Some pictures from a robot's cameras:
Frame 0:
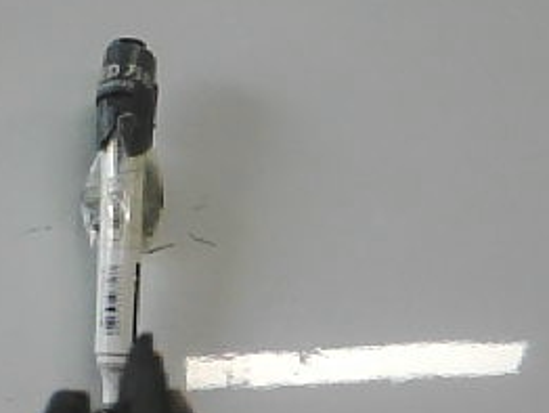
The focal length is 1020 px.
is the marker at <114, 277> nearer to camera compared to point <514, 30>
Yep
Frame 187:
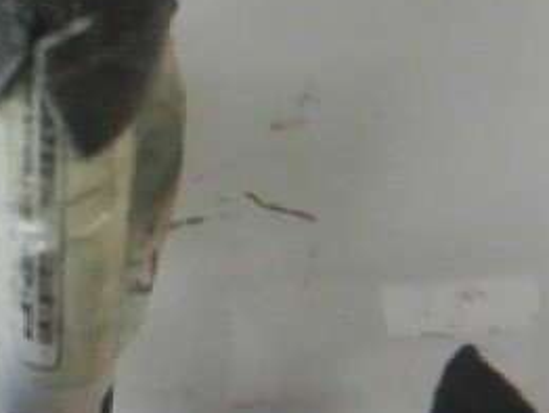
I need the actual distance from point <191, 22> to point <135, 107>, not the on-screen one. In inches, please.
1.1
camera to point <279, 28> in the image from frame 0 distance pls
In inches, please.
15.8
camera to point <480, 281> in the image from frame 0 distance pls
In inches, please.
15.2
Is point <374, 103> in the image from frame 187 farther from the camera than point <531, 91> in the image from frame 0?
Nope
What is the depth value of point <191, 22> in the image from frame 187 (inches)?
5.0
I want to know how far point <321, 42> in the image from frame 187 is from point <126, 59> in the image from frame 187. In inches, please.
1.6
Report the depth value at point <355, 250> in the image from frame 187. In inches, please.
5.9
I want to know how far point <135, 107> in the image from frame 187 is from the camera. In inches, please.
4.0
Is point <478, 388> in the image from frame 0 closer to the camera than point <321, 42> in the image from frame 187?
Nope
